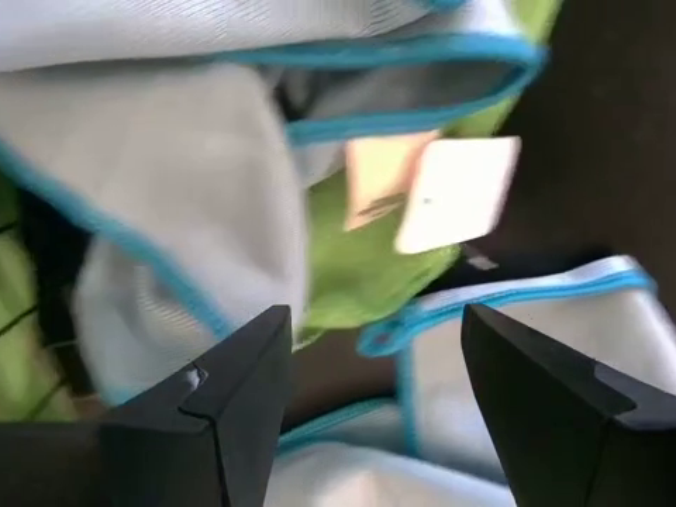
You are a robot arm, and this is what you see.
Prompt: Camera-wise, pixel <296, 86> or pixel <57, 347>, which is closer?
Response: Pixel <296, 86>

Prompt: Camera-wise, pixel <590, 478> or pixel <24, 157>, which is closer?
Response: Pixel <590, 478>

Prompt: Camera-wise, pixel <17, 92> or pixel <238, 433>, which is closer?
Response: Pixel <238, 433>

